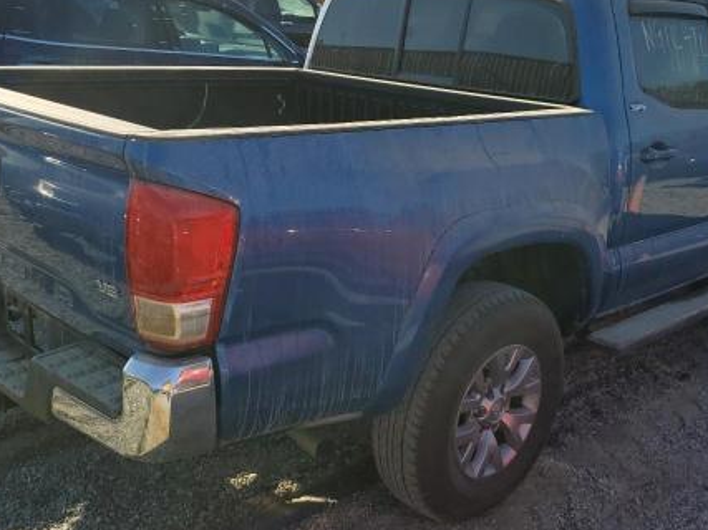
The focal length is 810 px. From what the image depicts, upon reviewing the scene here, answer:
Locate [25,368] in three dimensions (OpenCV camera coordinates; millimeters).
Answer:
(-1019, 320, 2578)

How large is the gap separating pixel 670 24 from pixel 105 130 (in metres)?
2.67

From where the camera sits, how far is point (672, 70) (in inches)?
137

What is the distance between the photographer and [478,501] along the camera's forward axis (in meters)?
2.81

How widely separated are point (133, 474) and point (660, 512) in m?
1.91

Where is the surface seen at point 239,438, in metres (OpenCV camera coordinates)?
(-0.29, 0.45, 2.13)

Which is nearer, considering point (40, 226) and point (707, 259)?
point (40, 226)

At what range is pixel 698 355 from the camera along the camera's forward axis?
4.38m

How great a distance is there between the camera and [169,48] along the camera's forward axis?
642 centimetres

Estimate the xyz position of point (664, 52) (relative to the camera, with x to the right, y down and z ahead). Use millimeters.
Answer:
(1347, -925, 3453)

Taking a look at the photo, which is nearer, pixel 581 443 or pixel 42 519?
pixel 42 519

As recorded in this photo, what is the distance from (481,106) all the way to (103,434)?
6.47 ft

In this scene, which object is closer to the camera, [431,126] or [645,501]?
[431,126]

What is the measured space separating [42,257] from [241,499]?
3.77 ft

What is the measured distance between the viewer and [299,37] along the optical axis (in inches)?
462

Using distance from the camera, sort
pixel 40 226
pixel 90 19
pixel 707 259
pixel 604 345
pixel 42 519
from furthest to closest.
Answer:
pixel 90 19
pixel 707 259
pixel 604 345
pixel 42 519
pixel 40 226

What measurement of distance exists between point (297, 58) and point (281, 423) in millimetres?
5373

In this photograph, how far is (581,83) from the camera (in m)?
3.13

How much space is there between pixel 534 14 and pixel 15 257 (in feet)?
7.19

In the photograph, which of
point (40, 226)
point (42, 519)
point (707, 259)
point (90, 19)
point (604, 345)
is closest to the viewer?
point (40, 226)

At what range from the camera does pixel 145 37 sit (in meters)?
6.31

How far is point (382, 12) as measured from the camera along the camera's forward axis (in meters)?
3.91

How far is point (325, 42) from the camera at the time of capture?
4216 millimetres
